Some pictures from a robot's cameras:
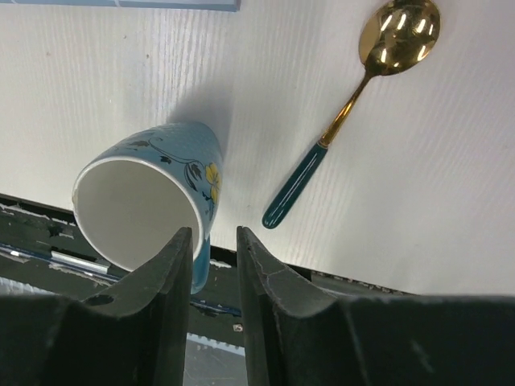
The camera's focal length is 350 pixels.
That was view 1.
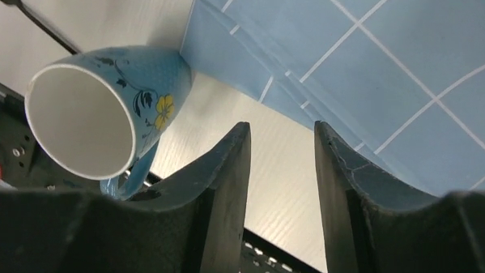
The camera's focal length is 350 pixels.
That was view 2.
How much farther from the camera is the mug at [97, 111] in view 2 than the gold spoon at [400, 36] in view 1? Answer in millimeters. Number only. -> 67
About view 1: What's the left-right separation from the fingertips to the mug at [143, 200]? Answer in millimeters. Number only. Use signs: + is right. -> -50
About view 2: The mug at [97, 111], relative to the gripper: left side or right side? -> left
